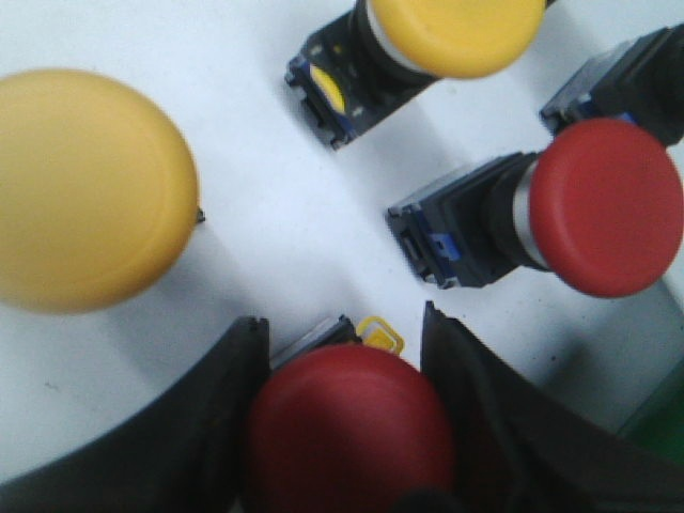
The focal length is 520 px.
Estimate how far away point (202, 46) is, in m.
0.160
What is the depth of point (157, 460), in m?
0.067
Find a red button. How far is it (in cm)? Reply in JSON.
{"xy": [606, 202], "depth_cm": 10.9}
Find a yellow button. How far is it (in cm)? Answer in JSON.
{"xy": [98, 179], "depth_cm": 7.9}
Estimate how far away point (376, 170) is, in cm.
17.5
